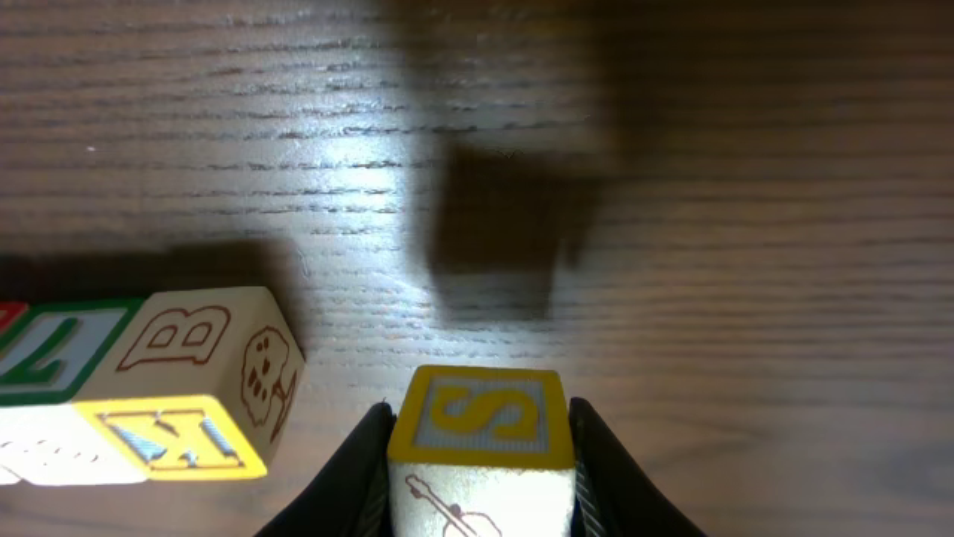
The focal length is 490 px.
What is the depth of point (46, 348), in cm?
10.3
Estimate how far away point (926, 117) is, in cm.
8.3
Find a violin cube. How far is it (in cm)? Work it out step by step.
Location: (482, 469)
Endpoints: (388, 451), (573, 451)
Size in the image = 573 - 388 = 185 px
True size ≈ 2.9 cm
Depth = focal length × true size / size in the image = 490 × 2.9 / 185 = 7.7 cm
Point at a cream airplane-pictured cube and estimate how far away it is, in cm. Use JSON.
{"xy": [187, 394], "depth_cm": 8.8}
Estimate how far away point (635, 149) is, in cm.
8.8
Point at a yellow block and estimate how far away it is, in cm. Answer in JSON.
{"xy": [176, 434], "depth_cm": 9.4}
